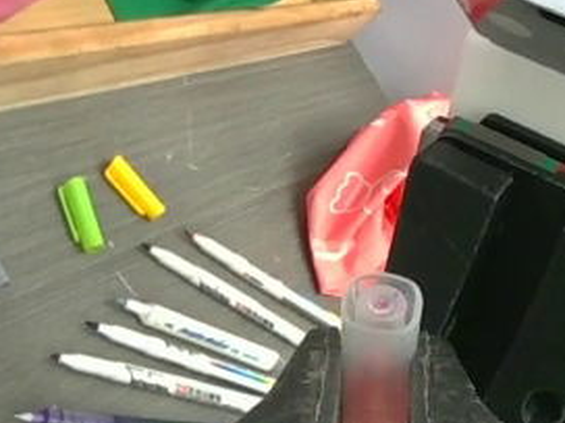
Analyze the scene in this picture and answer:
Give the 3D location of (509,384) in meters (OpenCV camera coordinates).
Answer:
(0.051, 0.039, 0.176)

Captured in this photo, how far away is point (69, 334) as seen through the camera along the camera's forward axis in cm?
42.0

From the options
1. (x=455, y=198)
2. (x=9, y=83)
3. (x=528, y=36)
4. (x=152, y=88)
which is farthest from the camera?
(x=152, y=88)

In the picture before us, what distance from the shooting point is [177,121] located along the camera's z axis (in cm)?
55.3

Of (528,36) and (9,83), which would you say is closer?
(528,36)

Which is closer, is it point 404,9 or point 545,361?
point 545,361

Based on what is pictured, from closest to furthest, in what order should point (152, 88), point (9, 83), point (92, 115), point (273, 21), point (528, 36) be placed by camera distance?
point (528, 36) < point (9, 83) < point (92, 115) < point (152, 88) < point (273, 21)

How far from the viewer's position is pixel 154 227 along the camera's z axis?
0.493 meters

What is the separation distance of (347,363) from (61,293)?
32.3 centimetres

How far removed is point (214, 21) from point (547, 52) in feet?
1.320

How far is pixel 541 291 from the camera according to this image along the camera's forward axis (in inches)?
6.66

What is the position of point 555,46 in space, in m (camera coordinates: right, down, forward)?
(0.053, -0.032, 0.153)

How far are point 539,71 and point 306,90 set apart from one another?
19.98 inches

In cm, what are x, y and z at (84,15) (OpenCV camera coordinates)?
(-12.3, -12.3, 53.7)

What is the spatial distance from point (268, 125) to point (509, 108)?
1.439 feet

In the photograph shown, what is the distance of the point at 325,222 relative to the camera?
0.575m

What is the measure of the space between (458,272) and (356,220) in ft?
1.298

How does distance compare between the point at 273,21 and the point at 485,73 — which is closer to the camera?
the point at 485,73

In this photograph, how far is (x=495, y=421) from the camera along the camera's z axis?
96 millimetres

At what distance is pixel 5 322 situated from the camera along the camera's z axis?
40.1 cm

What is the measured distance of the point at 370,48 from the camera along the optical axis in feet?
2.626

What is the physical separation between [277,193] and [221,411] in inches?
7.23

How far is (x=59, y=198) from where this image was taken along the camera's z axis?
458mm
